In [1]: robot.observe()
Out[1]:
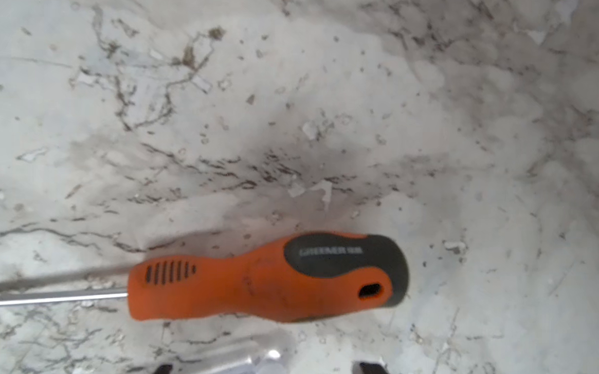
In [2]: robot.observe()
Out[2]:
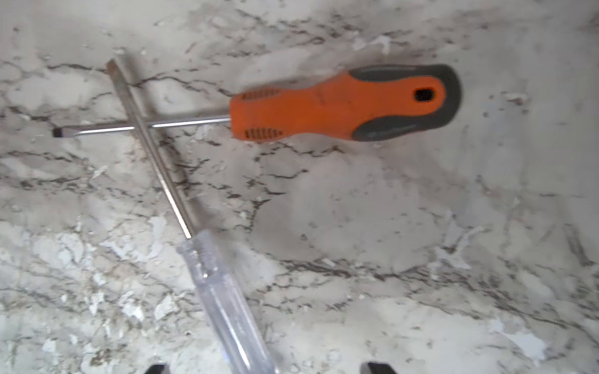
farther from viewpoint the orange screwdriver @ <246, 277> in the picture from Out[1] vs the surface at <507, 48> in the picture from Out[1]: the surface at <507, 48> in the picture from Out[1]
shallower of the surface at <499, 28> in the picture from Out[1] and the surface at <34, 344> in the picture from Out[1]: the surface at <34, 344> in the picture from Out[1]
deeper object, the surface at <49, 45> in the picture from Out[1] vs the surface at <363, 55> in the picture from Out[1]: the surface at <363, 55> in the picture from Out[1]
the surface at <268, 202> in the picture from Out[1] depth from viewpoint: 11.3 cm
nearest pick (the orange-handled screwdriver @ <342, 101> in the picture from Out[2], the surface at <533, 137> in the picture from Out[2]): the orange-handled screwdriver @ <342, 101> in the picture from Out[2]
